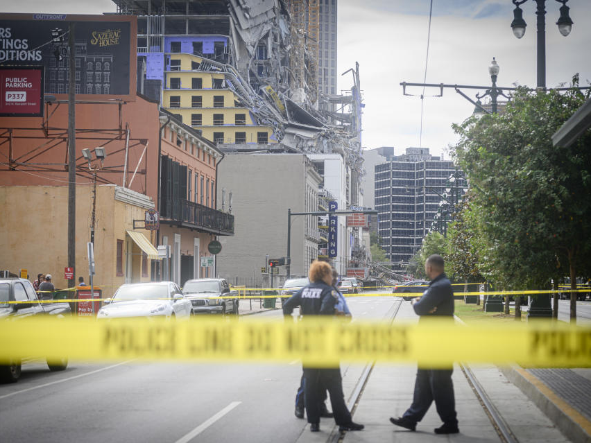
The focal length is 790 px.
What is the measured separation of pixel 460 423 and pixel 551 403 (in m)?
1.10

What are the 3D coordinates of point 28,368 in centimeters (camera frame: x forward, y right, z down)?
(1571, -532, 293)

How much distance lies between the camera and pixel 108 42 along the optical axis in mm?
36886

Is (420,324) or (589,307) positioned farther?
(589,307)

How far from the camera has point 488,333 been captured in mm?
7816

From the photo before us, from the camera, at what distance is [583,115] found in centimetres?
1146

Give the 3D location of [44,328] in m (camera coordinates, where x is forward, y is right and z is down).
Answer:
(8.80, -2.81, 1.20)

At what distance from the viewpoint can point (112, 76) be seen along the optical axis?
36825 millimetres

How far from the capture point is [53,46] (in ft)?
117

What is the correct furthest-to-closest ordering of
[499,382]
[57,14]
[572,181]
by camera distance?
[57,14], [572,181], [499,382]

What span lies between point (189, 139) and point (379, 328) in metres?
38.8

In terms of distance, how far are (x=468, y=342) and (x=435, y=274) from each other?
1.15m

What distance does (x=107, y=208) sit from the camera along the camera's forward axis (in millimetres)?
32458

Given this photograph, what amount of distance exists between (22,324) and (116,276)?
24.5 m

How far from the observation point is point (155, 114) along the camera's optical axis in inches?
1521

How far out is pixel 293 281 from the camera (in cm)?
3981

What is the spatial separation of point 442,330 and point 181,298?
12882 millimetres

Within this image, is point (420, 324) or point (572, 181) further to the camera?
point (572, 181)

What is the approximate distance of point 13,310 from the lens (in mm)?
13376

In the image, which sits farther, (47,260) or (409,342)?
(47,260)

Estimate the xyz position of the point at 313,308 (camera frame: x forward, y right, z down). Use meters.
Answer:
(8.72, 0.19, 0.96)

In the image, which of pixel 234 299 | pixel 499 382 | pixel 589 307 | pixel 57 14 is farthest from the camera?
pixel 589 307

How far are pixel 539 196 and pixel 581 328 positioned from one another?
9.31m
